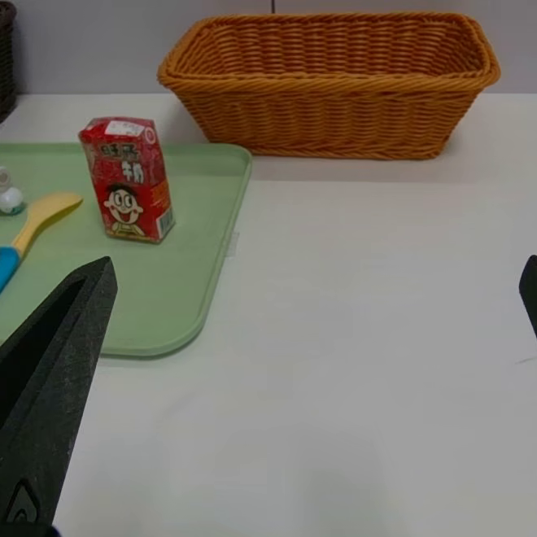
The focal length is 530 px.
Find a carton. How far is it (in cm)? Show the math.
Position in the image: (126, 179)
Opposite edges: (113, 117), (147, 241)
Apparent size = √((147 − 113)² + (241 − 117)²) = 129 px
Actual size ≈ 9.3 cm
Distance = focal length × actual size / apparent size = 530 × 9.3 / 129 = 38.2 cm
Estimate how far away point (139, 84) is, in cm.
65.4
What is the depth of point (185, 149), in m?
0.515
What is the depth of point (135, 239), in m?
0.414
